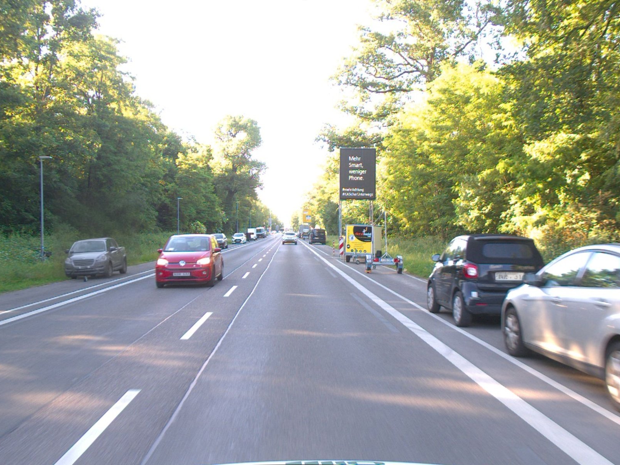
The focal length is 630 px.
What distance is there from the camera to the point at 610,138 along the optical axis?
79.0 ft

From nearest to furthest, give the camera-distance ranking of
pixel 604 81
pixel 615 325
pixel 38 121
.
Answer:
pixel 615 325 → pixel 604 81 → pixel 38 121

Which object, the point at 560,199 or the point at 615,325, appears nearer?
the point at 615,325

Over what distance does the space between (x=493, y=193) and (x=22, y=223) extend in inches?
1227

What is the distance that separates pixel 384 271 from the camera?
25.4 metres

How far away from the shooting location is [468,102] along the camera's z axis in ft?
115

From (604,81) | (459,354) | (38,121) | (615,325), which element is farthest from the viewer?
(38,121)

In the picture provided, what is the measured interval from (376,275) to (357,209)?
166 feet

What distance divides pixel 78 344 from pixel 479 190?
2637 cm

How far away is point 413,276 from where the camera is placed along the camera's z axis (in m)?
23.4

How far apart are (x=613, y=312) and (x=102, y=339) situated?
6551 millimetres

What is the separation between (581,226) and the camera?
24.0 meters

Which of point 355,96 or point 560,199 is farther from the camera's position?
point 355,96

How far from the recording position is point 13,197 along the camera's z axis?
135ft

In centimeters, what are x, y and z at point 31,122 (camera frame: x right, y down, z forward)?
(-1578, -593, 3518)

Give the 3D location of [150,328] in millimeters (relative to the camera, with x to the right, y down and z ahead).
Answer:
(-2520, 1441, 9894)

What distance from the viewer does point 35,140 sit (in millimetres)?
34427

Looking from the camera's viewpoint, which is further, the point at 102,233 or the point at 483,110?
the point at 483,110

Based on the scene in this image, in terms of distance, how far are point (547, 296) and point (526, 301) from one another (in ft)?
2.47

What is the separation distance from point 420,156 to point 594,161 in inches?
504

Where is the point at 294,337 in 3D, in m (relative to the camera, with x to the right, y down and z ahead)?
(-0.23, 1.47, 9.19)

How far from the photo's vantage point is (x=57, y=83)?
41.5 metres

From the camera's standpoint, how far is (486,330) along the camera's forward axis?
10.2 m
